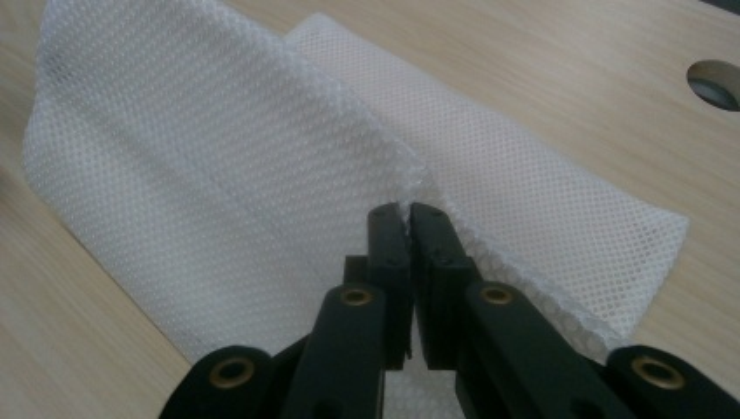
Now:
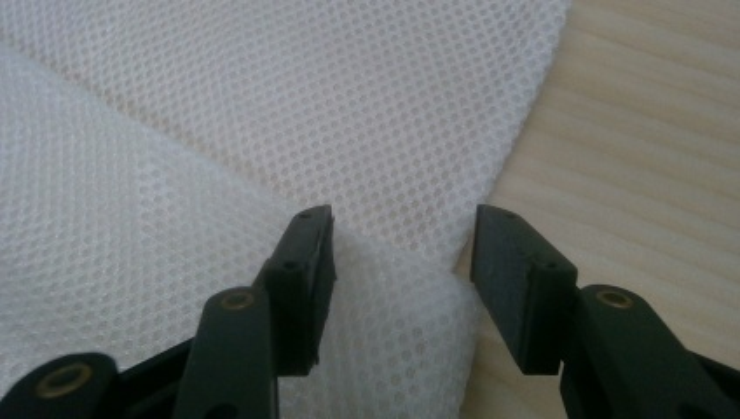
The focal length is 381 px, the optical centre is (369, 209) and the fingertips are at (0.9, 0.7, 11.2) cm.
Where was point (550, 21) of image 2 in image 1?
[672, 244]
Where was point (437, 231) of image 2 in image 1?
[612, 325]
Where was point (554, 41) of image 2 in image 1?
[673, 255]
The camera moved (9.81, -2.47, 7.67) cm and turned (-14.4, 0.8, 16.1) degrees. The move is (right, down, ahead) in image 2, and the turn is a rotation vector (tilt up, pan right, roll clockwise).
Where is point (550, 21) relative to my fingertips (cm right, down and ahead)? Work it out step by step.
In image 1: (672, 244)
Lens distortion: small
Corrected for the turn = (672, 244) rotated by (14.4, -0.8, -16.1) degrees = (659, 61)
Shift in x = 659 - 550 = 109 px
Pixels from centre = 659 - 369 = 290 px
Depth = (focal length × move right - pixels from centre × move ahead) / shift = (381 × 9.81 - 290 × 7.67) / 109 = (3737.61 - 2224.3) / 109 = 1513.31 / 109 = 13.9 cm
Right of the camera = (x - centre x) × depth / focal length = (550 - 369) × 13.9 / 381 = 6.6 cm
Down from the camera = (y - centre y) × depth / focal length = (21 - 209) × 13.9 / 381 = -6.9 cm
Offset = (right, down, depth) - fingertips = (6.6, -6.9, 13.9) - (0.9, 0.7, 11.2) = (5.7, -7.6, 2.7) cm
Between the fingers? no
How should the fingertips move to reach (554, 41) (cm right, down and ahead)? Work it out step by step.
In image 1: (673, 255)
Lens distortion: small
Corrected for the turn = (673, 255) rotated by (14.4, -0.8, -16.1) degrees = (661, 73)
Shift in x = 661 - 554 = 107 px
Pixels from centre = 661 - 369 = 292 px
Depth = (focal length × move right - pixels from centre × move ahead) / shift = (381 × 9.81 - 292 × 7.67) / 107 = (3737.61 - 2239.64) / 107 = 1497.97 / 107 = 14.0 cm
Right of the camera = (x - centre x) × depth / focal length = (554 - 369) × 14.0 / 381 = 6.8 cm
Down from the camera = (y - centre y) × depth / focal length = (41 - 209) × 14.0 / 381 = -6.2 cm
Offset = (right, down, depth) - fingertips = (6.8, -6.2, 14.0) - (0.9, 0.7, 11.2) = (5.9, -6.9, 2.8) cm
Between the fingers? no
